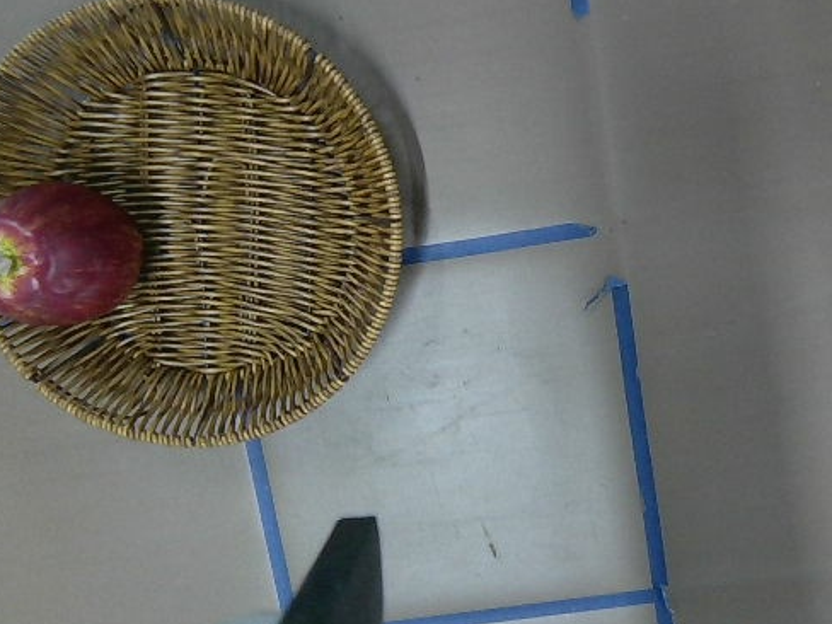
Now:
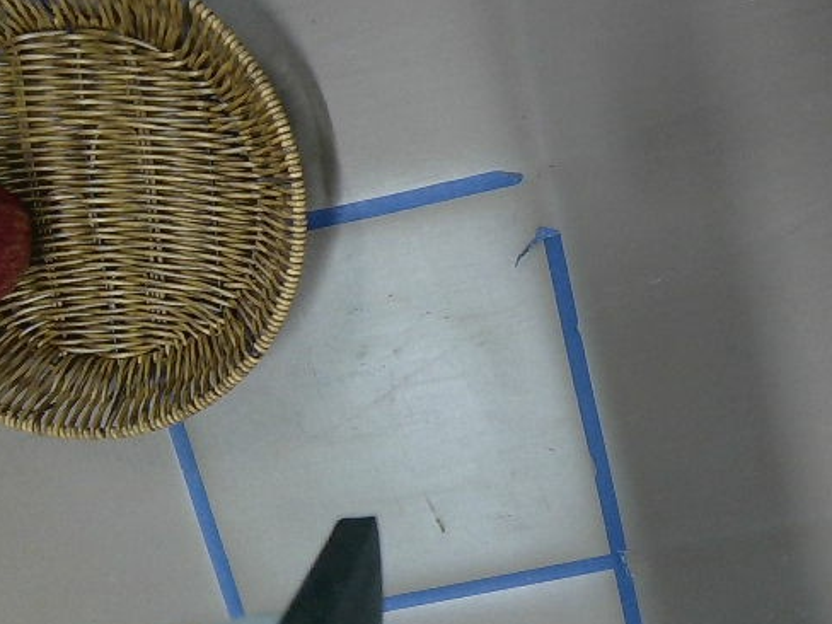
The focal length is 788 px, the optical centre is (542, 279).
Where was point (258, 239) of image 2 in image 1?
[349, 271]
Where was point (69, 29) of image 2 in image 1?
[195, 71]
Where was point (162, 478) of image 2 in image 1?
[236, 488]
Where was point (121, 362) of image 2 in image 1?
[210, 376]
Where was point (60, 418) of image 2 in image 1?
[152, 425]
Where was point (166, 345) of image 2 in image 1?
[253, 363]
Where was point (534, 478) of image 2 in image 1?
[585, 511]
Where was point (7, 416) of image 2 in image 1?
[104, 420]
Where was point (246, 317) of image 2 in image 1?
[333, 343]
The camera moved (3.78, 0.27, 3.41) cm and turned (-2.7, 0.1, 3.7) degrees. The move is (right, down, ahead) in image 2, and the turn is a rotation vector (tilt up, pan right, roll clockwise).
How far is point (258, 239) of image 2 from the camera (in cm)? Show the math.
In image 1: (349, 271)
Lens distortion: small
Without the rotation = (349, 271) rotated by (2.7, -0.1, -3.7) degrees = (346, 246)
Parallax in x = 346 − 258 = 88 px
Pixels from centre = 346 − 542 = -196 px
Depth = (focal length × move right − pixels from centre × move ahead) / parallax = (788 × 3.78 − (-196) × 3.41) / 88 = (2978.64 − (-668.36)) / 88 = 3647 / 88 = 41.4 cm
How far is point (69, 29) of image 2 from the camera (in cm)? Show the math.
In image 1: (195, 71)
Lens distortion: small
Without the rotation = (195, 71) rotated by (2.7, -0.1, -3.7) degrees = (175, 54)
Parallax in x = 175 − 69 = 106 px
Pixels from centre = 175 − 542 = -367 px
Depth = (focal length × move right − pixels from centre × move ahead) / parallax = (788 × 3.78 − (-367) × 3.41) / 106 = (2978.64 − (-1251.47)) / 106 = 4230.11 / 106 = 39.9 cm
